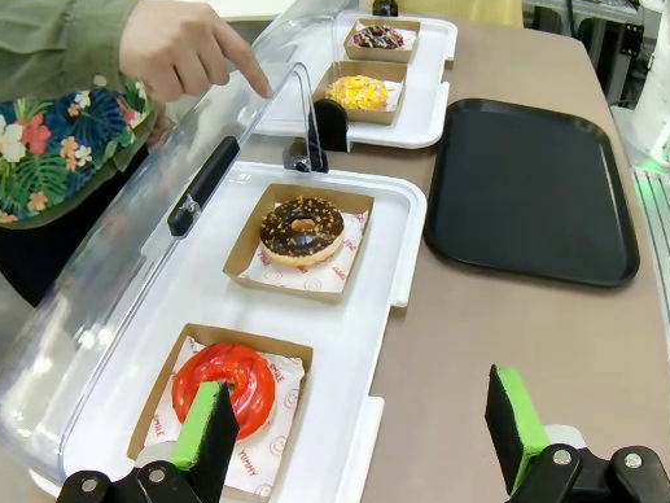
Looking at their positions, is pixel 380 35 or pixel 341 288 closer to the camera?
pixel 341 288

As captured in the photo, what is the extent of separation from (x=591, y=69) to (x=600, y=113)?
7.07 inches

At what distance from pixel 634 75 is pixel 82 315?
7.015ft

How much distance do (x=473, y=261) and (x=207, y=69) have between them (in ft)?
1.088

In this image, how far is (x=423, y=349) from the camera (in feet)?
1.439

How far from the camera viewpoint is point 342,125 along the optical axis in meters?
0.622

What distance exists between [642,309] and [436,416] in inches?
10.59

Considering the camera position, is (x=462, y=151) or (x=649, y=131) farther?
(x=649, y=131)

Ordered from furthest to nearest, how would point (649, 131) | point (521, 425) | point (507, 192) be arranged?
1. point (649, 131)
2. point (507, 192)
3. point (521, 425)

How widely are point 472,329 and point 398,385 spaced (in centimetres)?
9.6

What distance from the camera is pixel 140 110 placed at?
2.217ft

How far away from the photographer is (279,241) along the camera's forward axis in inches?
19.74

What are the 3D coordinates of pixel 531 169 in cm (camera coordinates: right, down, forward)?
(27.0, -11.1, 59.8)

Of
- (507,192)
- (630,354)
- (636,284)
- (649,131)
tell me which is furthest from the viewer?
(649,131)

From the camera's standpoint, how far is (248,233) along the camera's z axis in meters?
0.512

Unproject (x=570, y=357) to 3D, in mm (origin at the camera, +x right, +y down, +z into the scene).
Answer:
(233, 105, 417)

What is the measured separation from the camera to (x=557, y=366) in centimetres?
41.2

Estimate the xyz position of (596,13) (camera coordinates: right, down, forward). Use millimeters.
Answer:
(927, -830, 1323)

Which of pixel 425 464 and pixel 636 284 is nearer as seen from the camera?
pixel 425 464

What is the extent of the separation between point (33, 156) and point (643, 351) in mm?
777

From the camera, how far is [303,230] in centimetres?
51.2

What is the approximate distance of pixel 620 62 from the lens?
159.1 cm

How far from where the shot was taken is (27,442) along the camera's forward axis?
0.736ft
